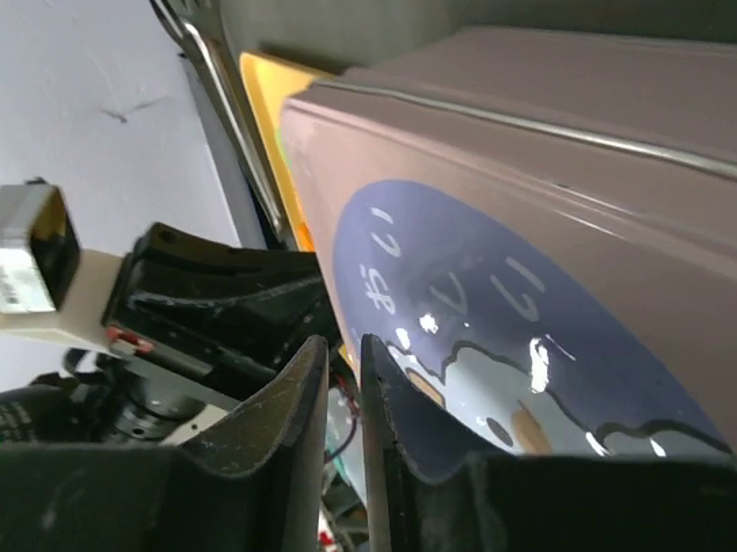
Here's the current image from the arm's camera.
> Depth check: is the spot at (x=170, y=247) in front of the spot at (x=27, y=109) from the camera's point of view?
yes
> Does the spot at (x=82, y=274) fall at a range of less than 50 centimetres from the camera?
yes
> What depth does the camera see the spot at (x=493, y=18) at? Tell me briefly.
Close to 16.2 centimetres.
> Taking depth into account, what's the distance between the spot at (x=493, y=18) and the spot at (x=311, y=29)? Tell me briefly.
Estimated: 15.5 centimetres.
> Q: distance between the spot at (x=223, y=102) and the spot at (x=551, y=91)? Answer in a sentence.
I get 44.6 centimetres.
